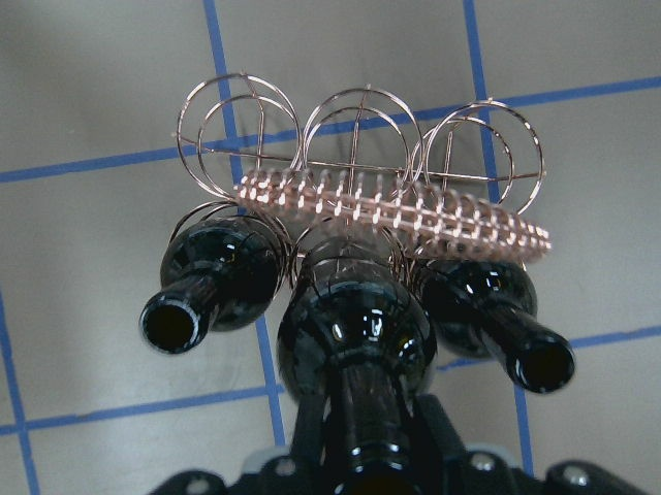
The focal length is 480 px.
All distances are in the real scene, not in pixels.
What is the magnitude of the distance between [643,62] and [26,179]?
58.7 centimetres

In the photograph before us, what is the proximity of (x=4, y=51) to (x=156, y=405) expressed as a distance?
1.172 feet

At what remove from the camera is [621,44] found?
443 millimetres

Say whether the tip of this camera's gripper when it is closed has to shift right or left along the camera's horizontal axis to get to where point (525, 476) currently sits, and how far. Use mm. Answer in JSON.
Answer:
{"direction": "right", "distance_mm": 31}

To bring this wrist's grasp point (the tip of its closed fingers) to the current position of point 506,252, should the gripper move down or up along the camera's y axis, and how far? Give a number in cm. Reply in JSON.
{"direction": "up", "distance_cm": 5.6}

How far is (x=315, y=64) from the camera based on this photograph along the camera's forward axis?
438mm

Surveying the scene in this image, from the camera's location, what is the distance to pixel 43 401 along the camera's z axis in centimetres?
45.3

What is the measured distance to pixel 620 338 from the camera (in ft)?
1.516

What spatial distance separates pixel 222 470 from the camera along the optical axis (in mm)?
461

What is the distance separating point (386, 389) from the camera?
0.151 m

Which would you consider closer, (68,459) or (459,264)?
(459,264)

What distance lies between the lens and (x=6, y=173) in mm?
439

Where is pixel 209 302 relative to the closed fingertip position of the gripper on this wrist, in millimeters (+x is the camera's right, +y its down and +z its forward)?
(-67, -34, 51)

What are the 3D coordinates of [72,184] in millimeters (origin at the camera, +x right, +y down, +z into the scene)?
(-244, -56, 441)

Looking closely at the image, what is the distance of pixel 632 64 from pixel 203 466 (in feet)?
1.835

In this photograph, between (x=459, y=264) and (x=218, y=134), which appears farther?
(x=218, y=134)

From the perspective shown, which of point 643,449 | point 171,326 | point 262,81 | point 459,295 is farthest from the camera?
point 643,449

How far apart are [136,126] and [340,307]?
0.335 meters

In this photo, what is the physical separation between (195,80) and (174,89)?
0.021 meters

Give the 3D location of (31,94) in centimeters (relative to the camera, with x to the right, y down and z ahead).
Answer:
(-27.9, -13.8, 43.4)

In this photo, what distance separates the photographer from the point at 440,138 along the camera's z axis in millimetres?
444

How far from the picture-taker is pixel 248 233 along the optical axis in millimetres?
285

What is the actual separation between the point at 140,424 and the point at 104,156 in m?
0.256

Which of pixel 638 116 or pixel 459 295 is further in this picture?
pixel 638 116

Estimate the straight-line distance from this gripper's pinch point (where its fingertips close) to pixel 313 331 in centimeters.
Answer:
4.6

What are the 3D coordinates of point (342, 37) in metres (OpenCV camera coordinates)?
(0.005, -0.190, 0.437)

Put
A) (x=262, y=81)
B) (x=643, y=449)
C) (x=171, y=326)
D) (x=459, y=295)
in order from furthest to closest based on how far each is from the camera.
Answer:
1. (x=643, y=449)
2. (x=262, y=81)
3. (x=459, y=295)
4. (x=171, y=326)
